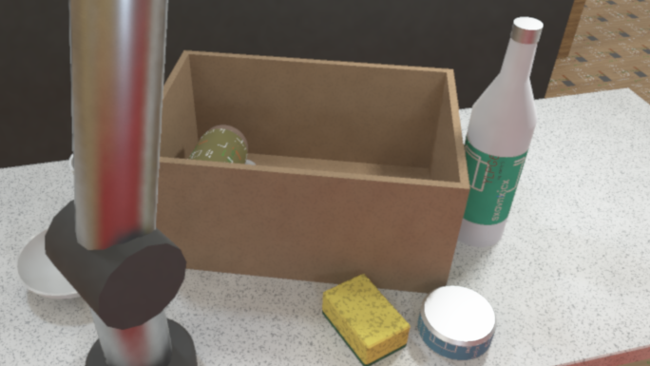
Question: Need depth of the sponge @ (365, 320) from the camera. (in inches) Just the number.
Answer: 27.0

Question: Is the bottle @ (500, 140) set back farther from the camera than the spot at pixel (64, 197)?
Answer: Nope

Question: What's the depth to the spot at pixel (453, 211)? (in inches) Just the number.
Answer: 26.9

